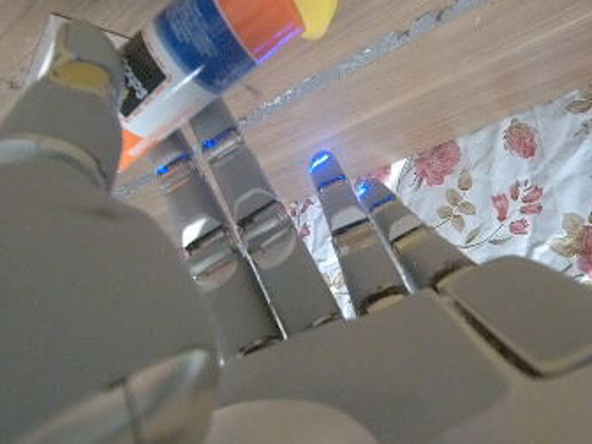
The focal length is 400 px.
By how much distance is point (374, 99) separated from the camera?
0.35 meters

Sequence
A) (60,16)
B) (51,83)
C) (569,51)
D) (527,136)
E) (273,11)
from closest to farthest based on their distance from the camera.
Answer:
(51,83) → (273,11) → (60,16) → (569,51) → (527,136)

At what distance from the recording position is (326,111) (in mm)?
354

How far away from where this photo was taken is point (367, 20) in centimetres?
25.0

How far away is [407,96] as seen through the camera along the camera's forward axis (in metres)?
0.36

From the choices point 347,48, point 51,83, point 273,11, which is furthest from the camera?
point 347,48

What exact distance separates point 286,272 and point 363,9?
7.35 inches

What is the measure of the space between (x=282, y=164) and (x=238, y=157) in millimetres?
323

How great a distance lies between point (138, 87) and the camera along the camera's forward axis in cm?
11.9

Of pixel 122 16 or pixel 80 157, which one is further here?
pixel 122 16

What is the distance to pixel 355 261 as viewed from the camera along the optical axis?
0.382ft

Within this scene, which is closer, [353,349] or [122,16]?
[353,349]

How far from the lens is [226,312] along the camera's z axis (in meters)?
0.11

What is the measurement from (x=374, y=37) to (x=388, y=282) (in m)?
0.21

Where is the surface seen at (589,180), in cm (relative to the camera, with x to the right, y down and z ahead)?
(31.3, -4.0, 40.9)

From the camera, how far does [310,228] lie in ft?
1.97

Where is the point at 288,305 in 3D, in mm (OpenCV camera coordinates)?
(-2, 22, 111)

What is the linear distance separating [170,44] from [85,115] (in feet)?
0.13

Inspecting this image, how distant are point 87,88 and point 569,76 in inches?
18.04

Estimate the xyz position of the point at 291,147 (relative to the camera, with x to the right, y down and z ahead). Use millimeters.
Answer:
(-3, -71, 413)

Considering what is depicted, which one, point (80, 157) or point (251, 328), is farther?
point (251, 328)

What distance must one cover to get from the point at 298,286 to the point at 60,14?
0.595 feet

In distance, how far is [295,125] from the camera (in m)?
0.37
